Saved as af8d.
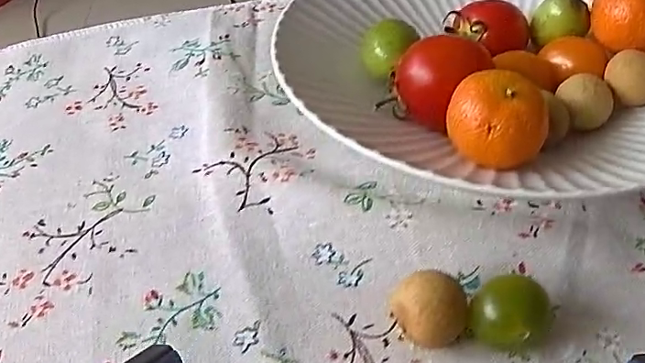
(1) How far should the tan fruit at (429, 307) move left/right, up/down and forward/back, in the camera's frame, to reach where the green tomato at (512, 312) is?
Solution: 2.6 cm right, then 0.2 cm down, then 0.1 cm back
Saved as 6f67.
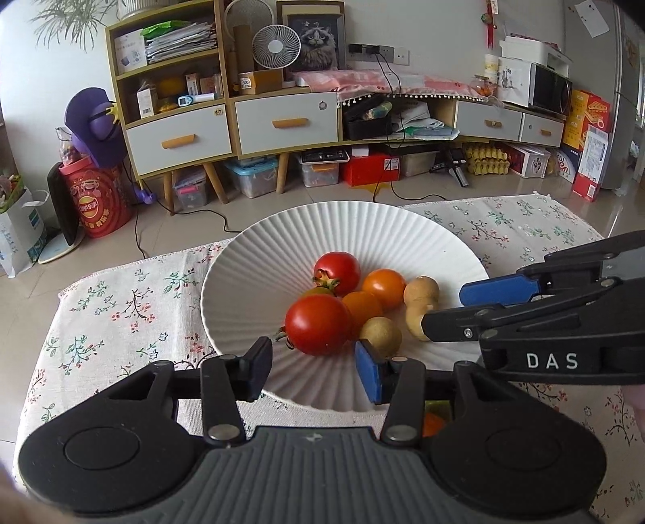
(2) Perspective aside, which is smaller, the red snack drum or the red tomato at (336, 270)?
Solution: The red tomato
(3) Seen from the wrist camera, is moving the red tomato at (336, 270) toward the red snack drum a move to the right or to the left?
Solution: Left
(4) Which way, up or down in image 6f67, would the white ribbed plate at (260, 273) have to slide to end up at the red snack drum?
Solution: Up
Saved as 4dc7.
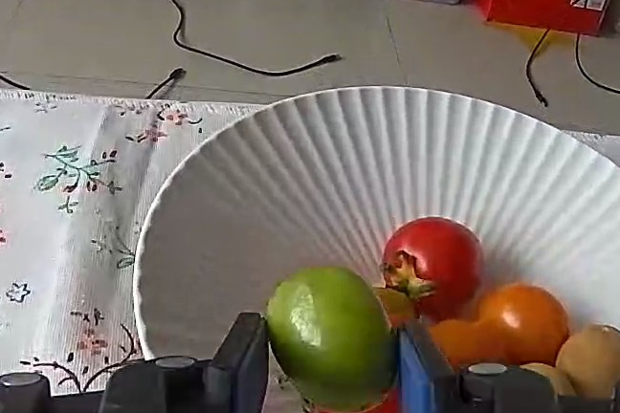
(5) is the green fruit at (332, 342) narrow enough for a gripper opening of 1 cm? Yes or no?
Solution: No
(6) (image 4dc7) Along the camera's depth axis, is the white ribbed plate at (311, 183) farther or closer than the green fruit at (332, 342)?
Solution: Farther
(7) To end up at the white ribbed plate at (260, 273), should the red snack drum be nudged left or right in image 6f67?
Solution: Right
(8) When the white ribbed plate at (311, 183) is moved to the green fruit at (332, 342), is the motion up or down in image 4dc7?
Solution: Down
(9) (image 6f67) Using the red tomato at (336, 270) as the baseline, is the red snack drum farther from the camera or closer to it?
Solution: Farther
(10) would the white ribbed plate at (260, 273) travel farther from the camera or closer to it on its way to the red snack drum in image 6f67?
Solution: Farther
